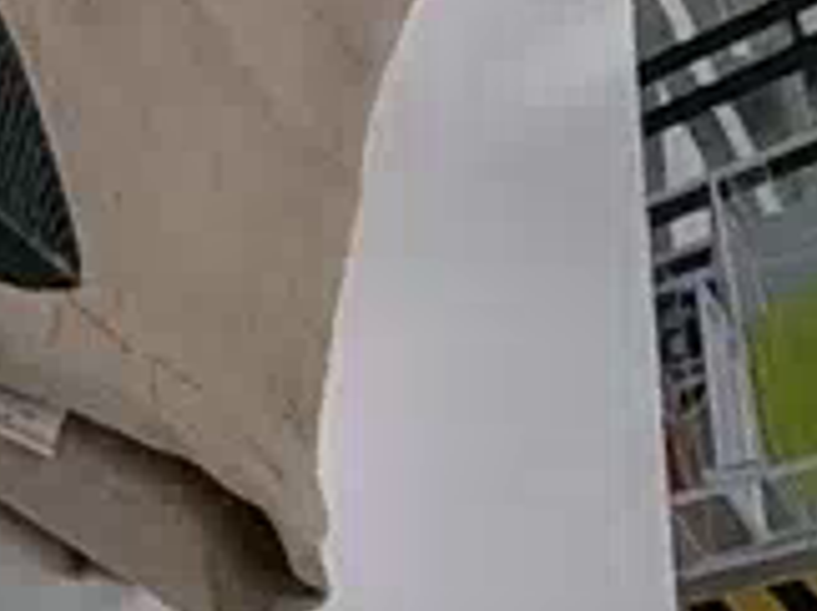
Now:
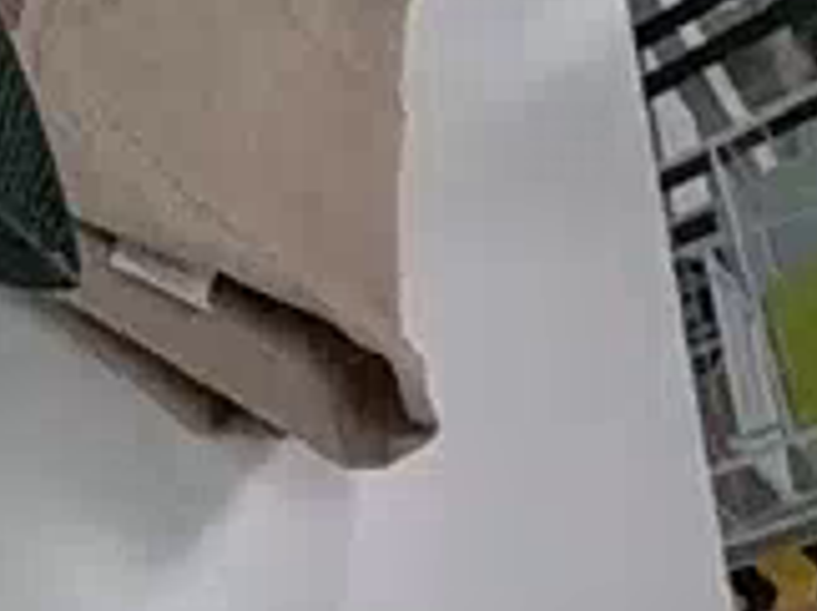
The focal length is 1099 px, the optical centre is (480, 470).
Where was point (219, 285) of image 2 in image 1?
moved
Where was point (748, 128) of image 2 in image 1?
[752, 164]
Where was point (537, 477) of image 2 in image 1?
[485, 445]
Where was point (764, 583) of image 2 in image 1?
out of view
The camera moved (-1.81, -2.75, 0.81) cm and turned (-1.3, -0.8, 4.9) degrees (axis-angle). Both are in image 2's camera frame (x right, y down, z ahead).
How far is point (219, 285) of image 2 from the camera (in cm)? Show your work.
In image 1: it moved, so can't triangulate
Depth by eye: about 32.6 cm
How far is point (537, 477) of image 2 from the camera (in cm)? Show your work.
In image 1: (485, 445)
Lens distortion: small
Without the rotation = (485, 445) rotated by (1.3, 0.8, -4.9) degrees = (497, 419)
Shift in y = 419 - 477 = -58 px
Pixels from centre = 419 - 470 = -51 px
Depth = (focal length * move down - pixels from centre * move ahead) / shift = (1099 * (-2.75) - (-51) * 0.81) / (-58) = (-3022.25 - (-41.31)) / (-58) = -2980.94 / (-58) = 51.4 cm
